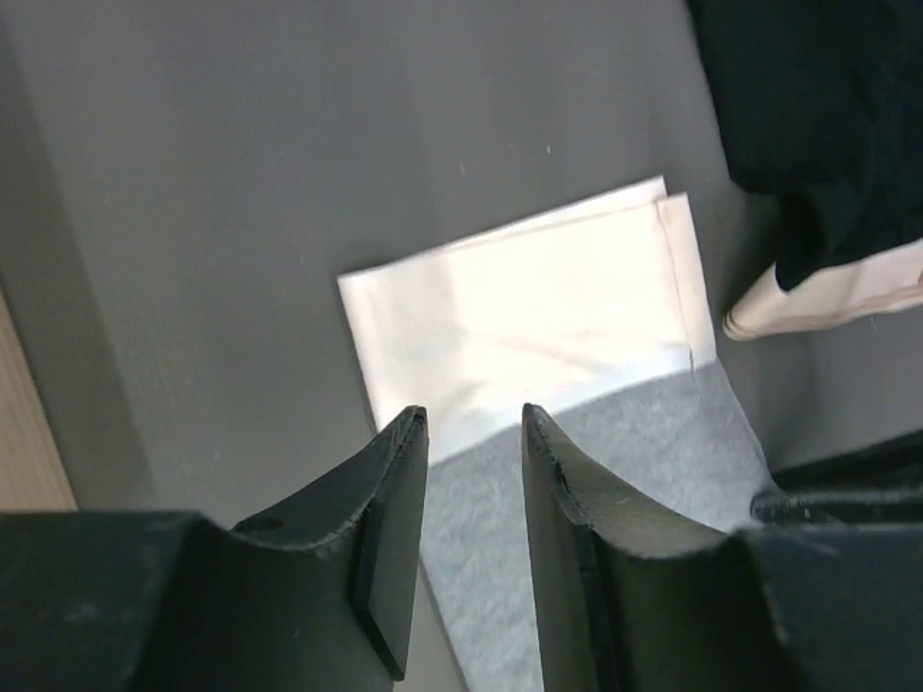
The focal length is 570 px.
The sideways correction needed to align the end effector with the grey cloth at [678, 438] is 9.4 centimetres to the right.
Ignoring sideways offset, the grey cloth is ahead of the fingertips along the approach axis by 5.3 centimetres.
